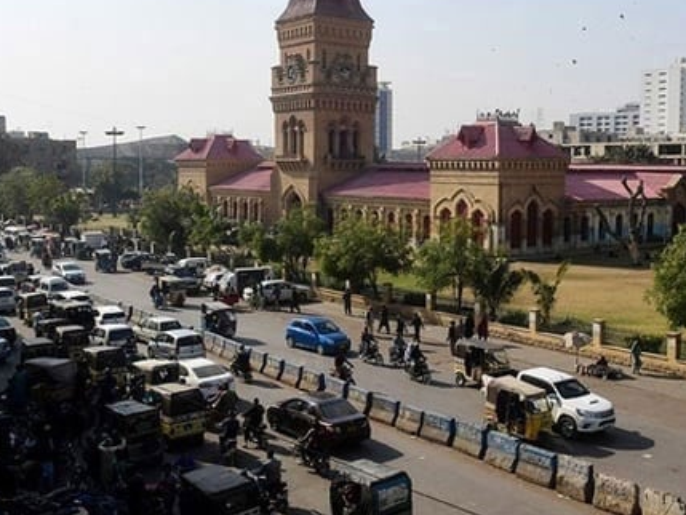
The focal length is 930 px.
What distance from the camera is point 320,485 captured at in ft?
62.3

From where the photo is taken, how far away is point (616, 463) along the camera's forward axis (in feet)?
66.4

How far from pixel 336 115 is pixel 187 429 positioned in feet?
178

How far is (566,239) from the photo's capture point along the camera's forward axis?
62.5 meters

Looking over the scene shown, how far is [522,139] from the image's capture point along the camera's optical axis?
5984cm

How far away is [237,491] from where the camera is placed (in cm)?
1516

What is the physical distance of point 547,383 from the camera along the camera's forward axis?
74.5 feet

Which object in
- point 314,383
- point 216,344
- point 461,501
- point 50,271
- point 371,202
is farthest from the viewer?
point 371,202

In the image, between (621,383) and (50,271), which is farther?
(50,271)

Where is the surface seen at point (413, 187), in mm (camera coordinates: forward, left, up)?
(66760, -5086, 5028)

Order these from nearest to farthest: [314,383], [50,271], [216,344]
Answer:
1. [314,383]
2. [216,344]
3. [50,271]

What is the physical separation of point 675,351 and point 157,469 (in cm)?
1650

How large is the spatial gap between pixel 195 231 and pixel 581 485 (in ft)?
143

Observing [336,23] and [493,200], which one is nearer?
[493,200]

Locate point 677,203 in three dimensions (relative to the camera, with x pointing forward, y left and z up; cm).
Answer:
(6955, -2570, 412)

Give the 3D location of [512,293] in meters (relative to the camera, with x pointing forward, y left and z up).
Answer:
(36.36, -6.71, -1.43)

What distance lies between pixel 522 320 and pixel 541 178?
26192 mm

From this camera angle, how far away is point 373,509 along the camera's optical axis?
15313 mm

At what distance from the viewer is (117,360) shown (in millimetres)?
26187

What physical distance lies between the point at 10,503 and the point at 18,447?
3100 millimetres

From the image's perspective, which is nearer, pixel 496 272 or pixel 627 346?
pixel 627 346

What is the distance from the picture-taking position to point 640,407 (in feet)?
81.8

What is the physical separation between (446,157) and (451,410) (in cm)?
3827
